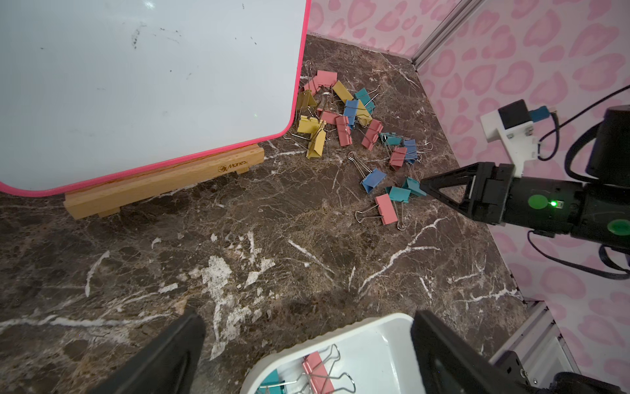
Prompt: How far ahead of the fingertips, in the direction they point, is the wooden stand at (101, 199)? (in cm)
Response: Roughly 11.4 centimeters ahead of the tips.

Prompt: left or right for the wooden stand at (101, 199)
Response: Hmm, left.

